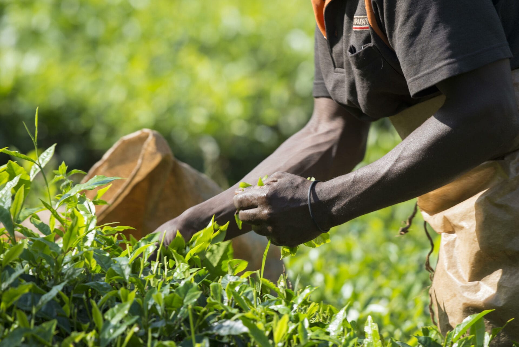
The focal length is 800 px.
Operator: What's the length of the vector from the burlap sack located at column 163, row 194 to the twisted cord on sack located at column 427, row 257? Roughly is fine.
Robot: Approximately 0.6 meters.
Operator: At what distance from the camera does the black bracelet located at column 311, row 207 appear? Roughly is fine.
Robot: Approximately 1.2 meters.
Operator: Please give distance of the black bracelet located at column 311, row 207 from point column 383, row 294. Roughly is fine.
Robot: Approximately 0.8 meters.
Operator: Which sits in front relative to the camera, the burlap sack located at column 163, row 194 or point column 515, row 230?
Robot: Point column 515, row 230.
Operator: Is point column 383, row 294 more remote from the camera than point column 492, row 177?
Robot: Yes.
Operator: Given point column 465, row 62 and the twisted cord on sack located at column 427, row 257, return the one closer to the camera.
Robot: Point column 465, row 62.
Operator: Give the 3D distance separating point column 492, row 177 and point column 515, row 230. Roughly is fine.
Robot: Approximately 0.1 meters.
